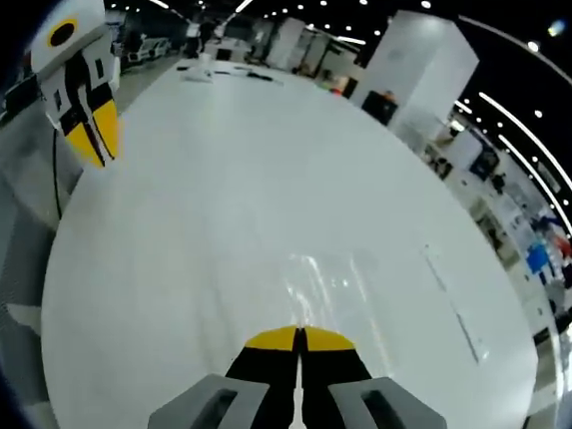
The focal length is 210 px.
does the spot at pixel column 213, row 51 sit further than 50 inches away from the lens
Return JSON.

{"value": true}

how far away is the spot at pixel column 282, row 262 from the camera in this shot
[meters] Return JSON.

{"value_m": 0.234}

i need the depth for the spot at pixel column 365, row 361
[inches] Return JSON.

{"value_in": 6.8}

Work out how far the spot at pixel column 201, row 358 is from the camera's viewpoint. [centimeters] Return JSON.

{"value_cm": 13.7}

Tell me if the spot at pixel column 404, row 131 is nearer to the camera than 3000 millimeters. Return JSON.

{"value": true}

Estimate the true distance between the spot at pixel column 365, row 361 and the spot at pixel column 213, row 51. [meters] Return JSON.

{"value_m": 4.854}

